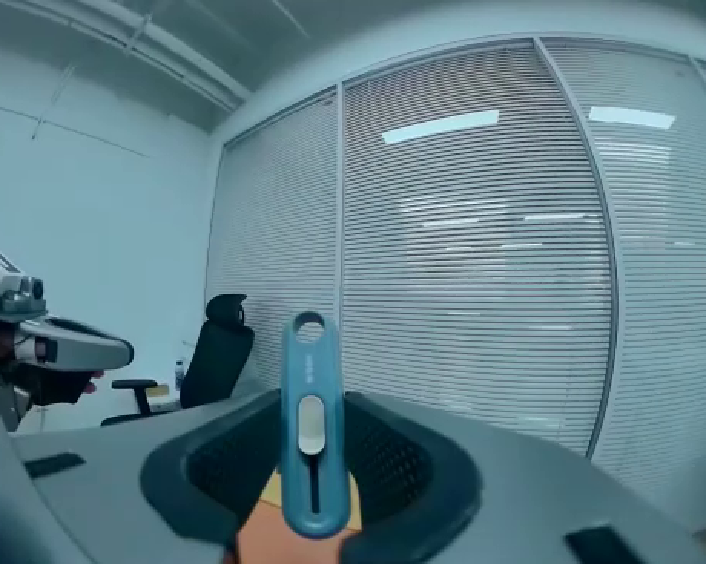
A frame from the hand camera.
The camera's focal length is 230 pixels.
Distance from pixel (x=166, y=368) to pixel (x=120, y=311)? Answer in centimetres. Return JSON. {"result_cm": 54.5}
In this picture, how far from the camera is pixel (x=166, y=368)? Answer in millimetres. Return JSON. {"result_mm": 1336}
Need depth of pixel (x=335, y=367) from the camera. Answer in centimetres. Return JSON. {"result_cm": 10.5}
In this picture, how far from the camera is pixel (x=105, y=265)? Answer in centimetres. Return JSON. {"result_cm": 100.0}
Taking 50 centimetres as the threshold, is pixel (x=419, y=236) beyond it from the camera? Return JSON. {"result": true}
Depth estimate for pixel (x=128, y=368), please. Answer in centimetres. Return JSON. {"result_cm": 109.2}
